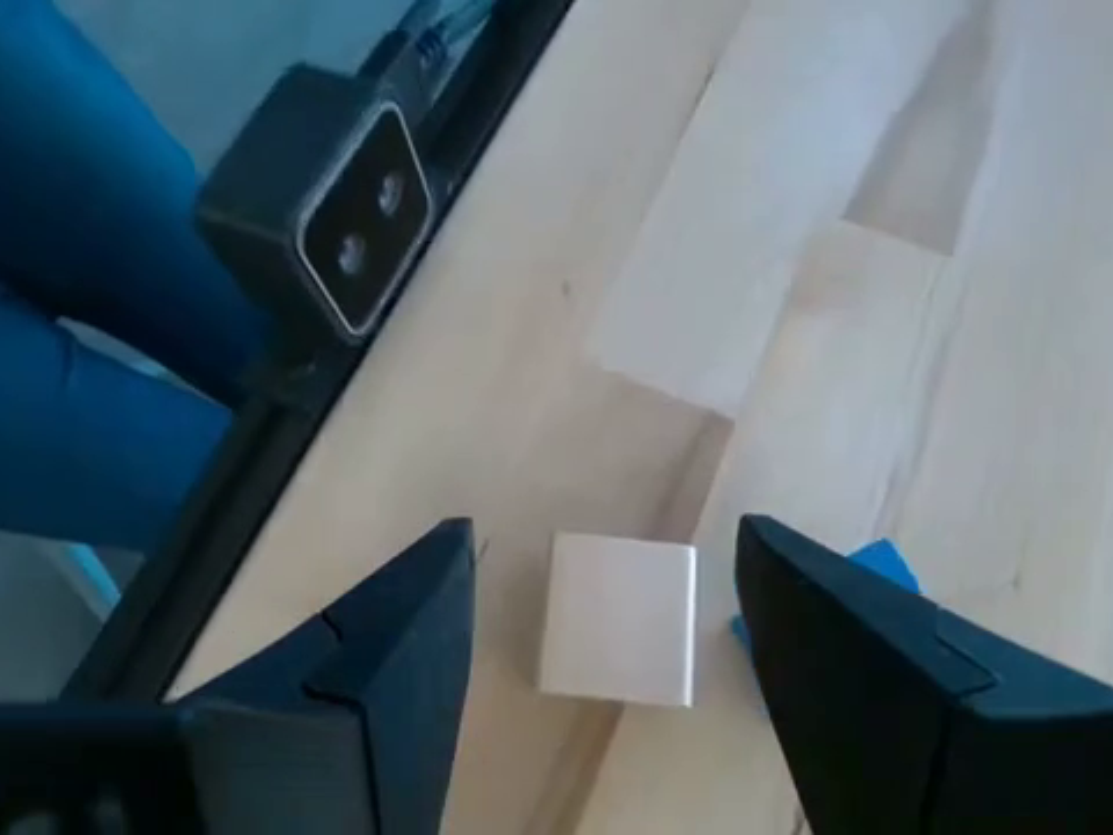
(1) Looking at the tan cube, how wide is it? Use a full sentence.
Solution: The real-world width of the tan cube is close to 0.028 metres.
